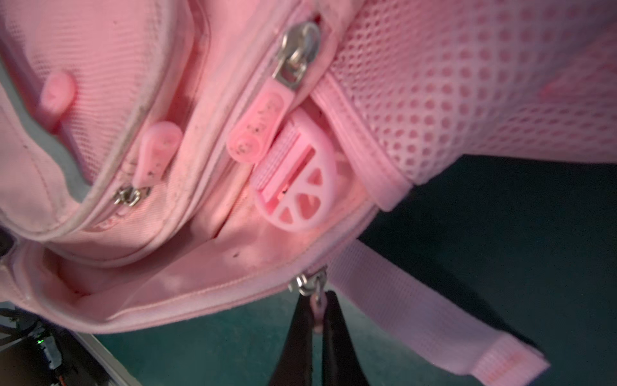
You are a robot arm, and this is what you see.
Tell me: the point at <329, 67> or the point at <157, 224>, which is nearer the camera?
The point at <329, 67>
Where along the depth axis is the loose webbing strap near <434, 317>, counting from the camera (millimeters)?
~100 mm
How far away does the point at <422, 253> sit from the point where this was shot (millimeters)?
~106 mm
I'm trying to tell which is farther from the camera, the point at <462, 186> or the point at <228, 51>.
The point at <462, 186>
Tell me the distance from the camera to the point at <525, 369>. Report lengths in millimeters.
~92 mm
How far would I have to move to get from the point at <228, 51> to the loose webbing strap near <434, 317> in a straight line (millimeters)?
~130 mm
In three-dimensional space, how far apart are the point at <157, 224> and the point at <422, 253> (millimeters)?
~119 mm
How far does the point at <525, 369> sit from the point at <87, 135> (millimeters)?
~207 mm
